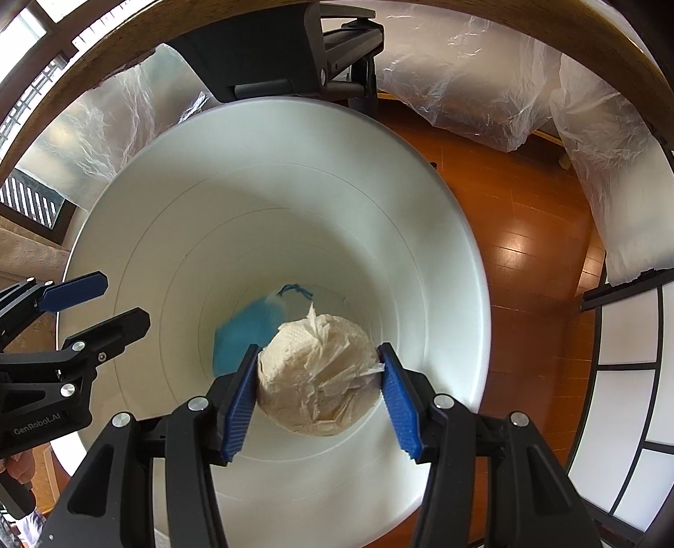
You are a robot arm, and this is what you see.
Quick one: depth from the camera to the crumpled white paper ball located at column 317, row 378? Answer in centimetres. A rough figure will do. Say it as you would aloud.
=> nine centimetres
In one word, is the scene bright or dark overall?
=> Bright
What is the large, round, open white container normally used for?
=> It is normally used for holding things such as rubbish.
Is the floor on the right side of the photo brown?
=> Yes, it is brown.
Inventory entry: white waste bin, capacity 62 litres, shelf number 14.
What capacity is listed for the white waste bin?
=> The listed capacity is 62 litres.
